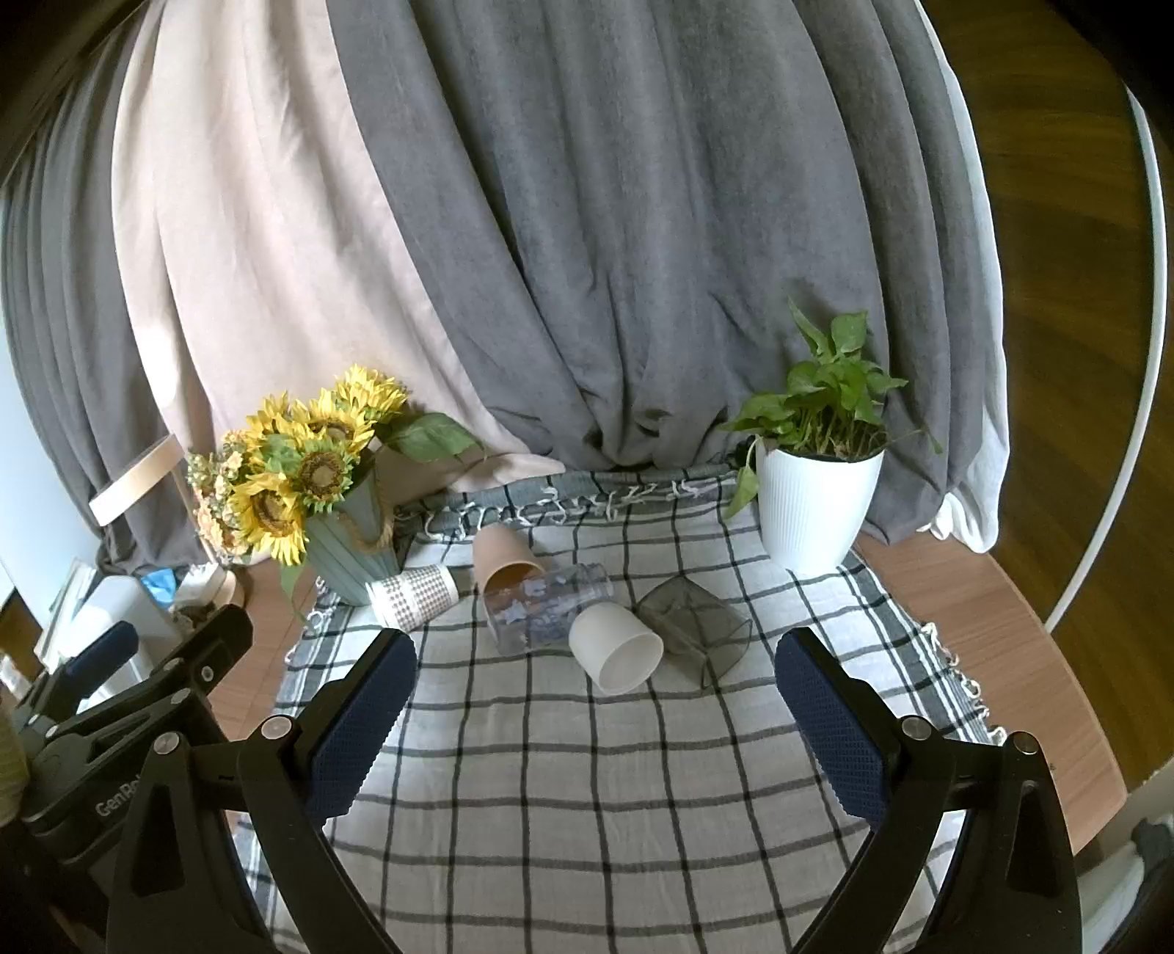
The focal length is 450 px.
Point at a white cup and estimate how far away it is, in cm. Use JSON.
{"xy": [617, 650], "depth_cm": 35.4}
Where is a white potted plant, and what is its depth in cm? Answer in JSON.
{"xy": [821, 442], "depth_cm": 42.2}
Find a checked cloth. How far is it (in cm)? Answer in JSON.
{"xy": [527, 809], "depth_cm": 29.8}
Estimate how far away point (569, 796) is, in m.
0.306
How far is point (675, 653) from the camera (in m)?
0.411
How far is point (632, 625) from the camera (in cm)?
37.3
